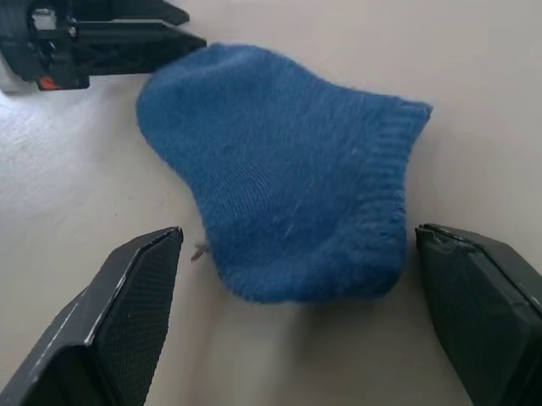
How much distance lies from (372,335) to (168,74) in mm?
146

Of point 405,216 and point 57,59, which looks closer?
point 405,216

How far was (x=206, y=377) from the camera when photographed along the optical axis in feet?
0.31

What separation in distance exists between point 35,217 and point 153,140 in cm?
6.6

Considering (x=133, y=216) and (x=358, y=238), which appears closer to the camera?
(x=358, y=238)

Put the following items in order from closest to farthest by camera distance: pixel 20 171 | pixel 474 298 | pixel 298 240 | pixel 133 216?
pixel 474 298, pixel 298 240, pixel 133 216, pixel 20 171

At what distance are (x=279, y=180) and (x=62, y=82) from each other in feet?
0.46

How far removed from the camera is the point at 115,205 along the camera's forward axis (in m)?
0.14

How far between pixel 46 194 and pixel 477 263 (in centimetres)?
17.7

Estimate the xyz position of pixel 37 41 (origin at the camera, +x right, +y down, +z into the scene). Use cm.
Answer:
(-10.9, -7.7, 15.7)

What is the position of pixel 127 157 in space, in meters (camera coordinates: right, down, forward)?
(-0.067, -0.022, 0.159)

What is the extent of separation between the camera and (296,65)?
0.450 ft

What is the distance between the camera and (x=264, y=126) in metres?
0.12

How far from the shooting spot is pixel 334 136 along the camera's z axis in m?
0.11

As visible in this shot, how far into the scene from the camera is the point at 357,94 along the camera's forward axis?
0.386 ft

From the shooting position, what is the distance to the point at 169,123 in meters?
0.14

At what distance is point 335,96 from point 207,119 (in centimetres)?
5.0

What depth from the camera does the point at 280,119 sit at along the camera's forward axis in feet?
0.41

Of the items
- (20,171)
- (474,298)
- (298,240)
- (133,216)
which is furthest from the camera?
(20,171)

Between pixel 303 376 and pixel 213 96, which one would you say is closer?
pixel 303 376

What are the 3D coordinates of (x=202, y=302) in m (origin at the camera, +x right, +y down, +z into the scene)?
(-0.020, 0.031, 0.105)

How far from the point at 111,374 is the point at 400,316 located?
0.07m

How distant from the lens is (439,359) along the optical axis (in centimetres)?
8.2
